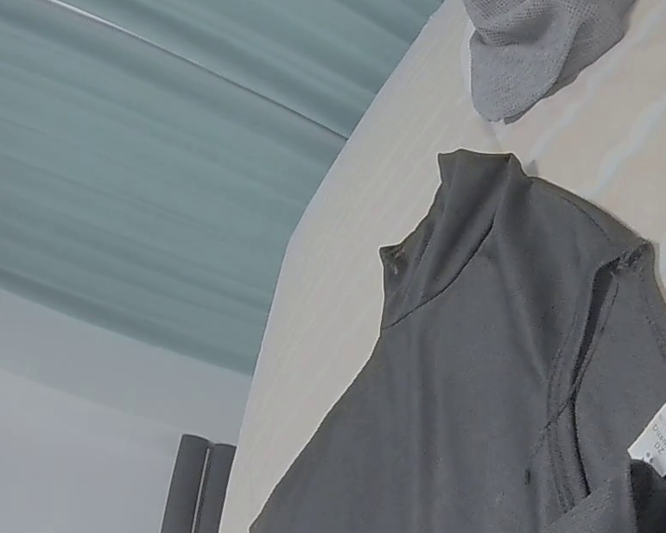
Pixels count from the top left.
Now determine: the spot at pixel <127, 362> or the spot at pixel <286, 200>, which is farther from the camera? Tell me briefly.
The spot at pixel <127, 362>, I'd say.
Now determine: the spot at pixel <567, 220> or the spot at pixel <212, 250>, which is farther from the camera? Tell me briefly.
The spot at pixel <212, 250>, I'd say.
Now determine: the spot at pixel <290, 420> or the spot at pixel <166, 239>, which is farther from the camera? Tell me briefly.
The spot at pixel <166, 239>, I'd say.
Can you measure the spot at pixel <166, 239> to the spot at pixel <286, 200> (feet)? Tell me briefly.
Estimated: 2.1 ft.
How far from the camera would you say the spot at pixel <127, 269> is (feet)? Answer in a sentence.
Its depth is about 7.7 ft.
